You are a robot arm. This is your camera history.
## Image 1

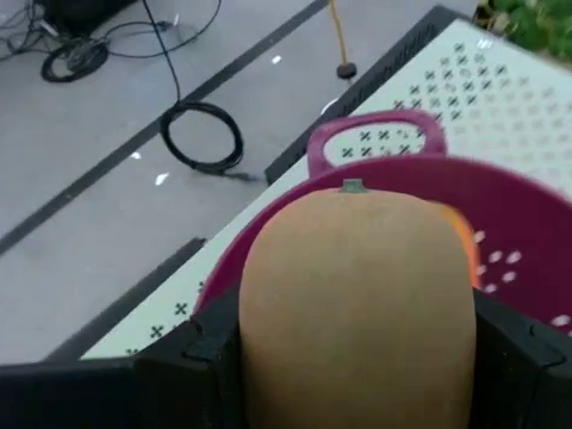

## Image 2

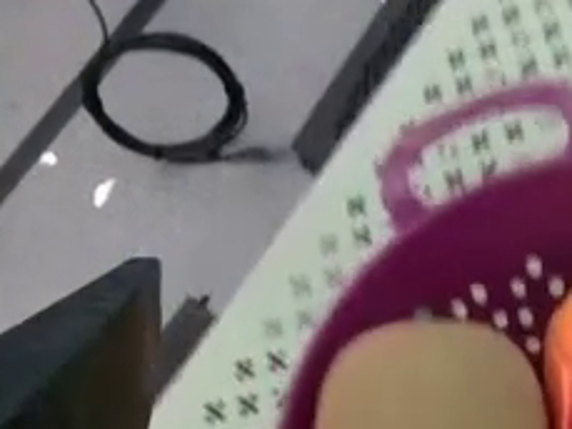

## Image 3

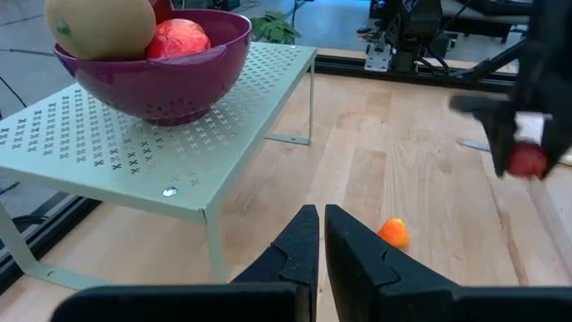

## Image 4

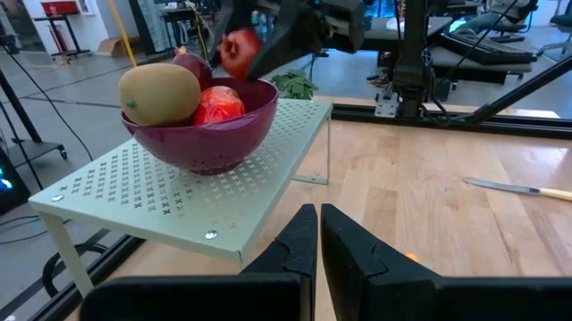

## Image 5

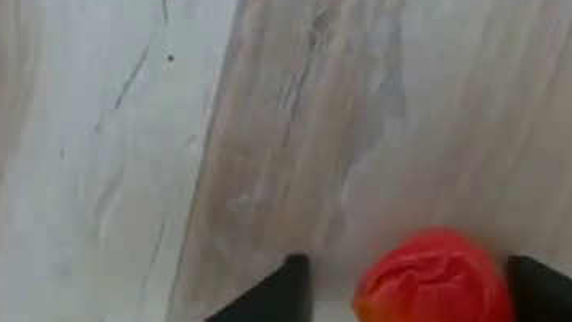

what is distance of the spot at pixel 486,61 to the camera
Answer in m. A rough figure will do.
0.1
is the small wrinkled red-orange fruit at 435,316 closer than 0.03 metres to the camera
no
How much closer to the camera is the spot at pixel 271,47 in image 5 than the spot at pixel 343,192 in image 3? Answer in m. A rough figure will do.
0.3
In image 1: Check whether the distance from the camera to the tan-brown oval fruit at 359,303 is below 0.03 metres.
no
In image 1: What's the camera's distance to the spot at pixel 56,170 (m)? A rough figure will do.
1.6
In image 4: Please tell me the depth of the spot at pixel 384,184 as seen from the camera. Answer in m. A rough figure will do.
0.5
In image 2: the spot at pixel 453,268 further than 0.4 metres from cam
no
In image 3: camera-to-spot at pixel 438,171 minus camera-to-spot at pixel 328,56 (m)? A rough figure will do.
-0.3
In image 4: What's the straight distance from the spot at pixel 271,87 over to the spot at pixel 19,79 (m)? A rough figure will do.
5.9
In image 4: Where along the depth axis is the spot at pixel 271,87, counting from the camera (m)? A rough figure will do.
0.3
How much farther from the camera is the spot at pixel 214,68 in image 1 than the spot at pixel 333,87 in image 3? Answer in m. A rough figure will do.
1.0
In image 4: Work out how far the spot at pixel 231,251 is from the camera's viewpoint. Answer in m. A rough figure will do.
0.2
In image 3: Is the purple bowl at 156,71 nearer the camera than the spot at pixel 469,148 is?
yes
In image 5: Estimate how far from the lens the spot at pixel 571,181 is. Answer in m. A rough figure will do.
0.1
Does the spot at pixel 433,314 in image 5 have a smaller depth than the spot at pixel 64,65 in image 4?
yes
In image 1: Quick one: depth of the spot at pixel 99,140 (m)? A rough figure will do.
1.6
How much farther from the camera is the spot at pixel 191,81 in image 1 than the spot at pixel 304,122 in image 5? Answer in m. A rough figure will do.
1.6
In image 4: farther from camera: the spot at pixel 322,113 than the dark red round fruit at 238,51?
yes
